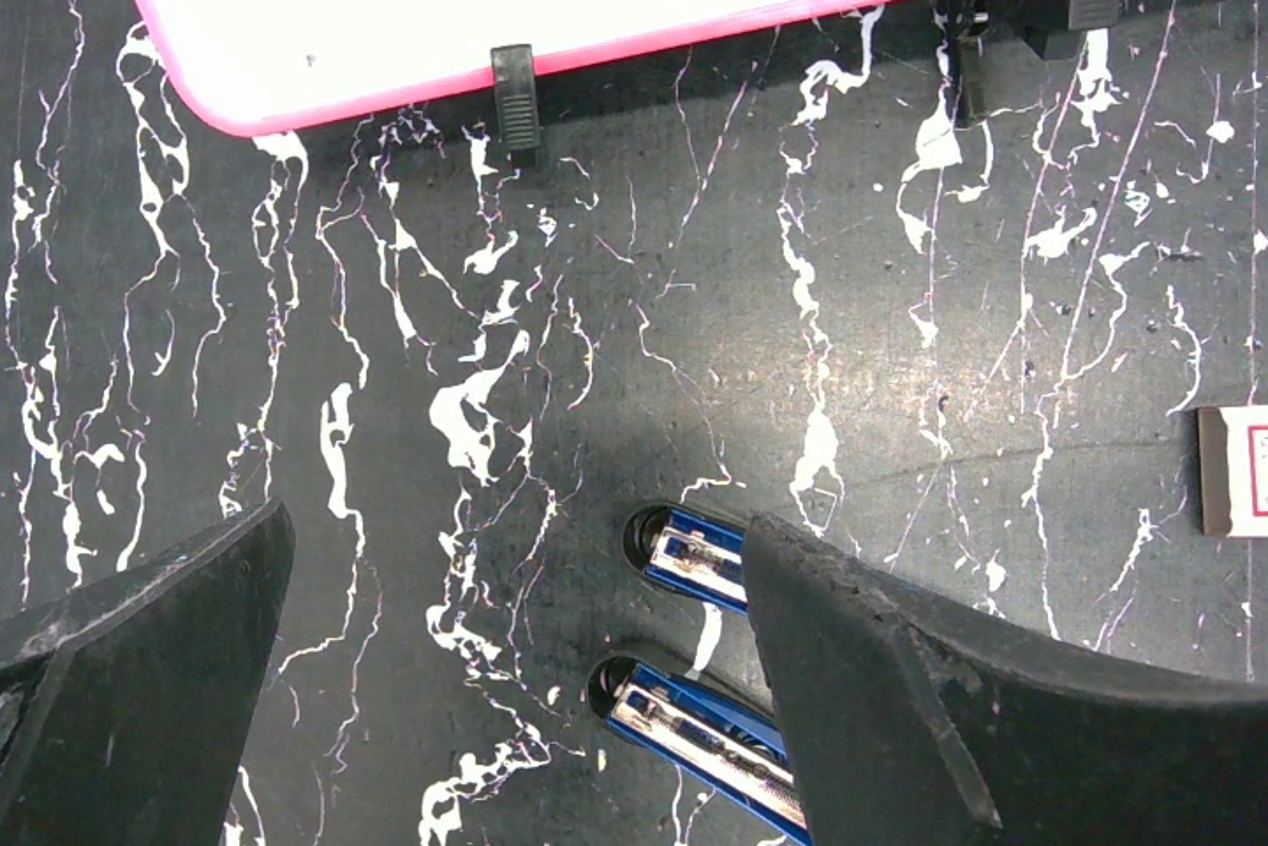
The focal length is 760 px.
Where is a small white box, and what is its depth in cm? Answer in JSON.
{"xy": [1238, 430], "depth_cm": 22.1}
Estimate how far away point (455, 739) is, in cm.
28.7
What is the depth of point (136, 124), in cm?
32.2
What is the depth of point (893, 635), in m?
0.088
